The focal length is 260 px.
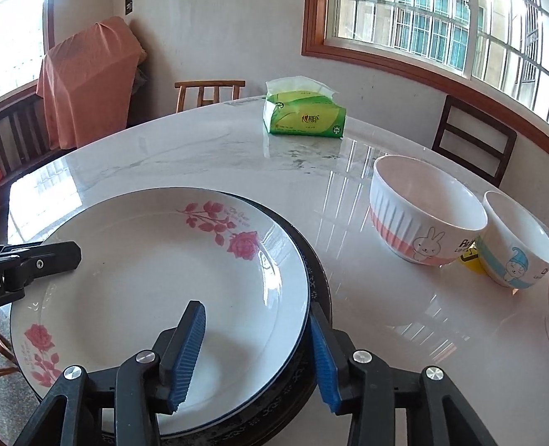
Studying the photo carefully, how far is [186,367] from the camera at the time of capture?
7.4cm

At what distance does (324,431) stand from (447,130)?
1.106m

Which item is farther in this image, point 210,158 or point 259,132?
point 259,132

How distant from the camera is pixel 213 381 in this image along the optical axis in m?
0.101

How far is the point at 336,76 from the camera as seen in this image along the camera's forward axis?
1027 mm

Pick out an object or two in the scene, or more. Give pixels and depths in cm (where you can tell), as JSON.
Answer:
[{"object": "green tissue box", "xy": [302, 115], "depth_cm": 39.4}, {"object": "marble table", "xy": [381, 350]}, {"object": "dark blue-patterned plate", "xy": [313, 276], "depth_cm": 13.3}]

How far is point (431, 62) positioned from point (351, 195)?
1.103 metres

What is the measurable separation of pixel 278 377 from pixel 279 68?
1387mm

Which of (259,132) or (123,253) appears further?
(259,132)

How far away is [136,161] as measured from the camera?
12.57 inches

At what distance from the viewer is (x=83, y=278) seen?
5.27 inches

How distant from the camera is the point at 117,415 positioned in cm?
4.1

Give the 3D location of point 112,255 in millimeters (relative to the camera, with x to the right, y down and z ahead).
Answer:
(-113, 21, 153)

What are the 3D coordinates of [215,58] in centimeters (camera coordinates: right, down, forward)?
(-34.8, -104.6, 134.8)

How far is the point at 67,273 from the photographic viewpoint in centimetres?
12.7

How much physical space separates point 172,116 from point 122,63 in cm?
165.4

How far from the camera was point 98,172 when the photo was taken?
0.968 ft

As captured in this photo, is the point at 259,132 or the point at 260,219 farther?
the point at 259,132
